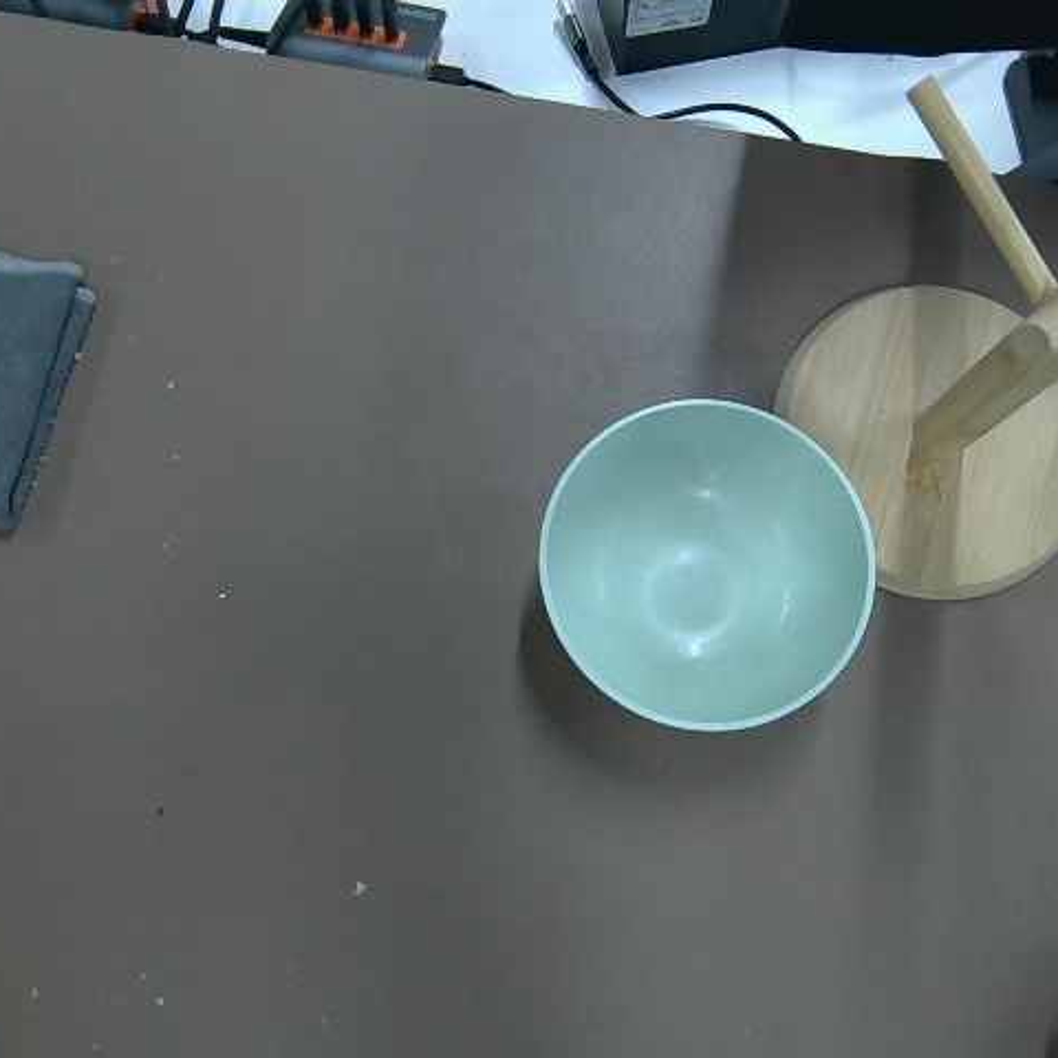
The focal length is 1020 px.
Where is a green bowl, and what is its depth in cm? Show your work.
Location: (704, 534)
Endpoints: (541, 565), (873, 565)
Size in the image = 873 - 541 = 332 px
Real size ≈ 13.4 cm
Depth = focal length * real size / size in the image = 1020 * 13.4 / 332 = 41.2 cm
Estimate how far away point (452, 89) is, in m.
0.513
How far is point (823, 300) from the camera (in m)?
0.498
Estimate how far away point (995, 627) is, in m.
0.465
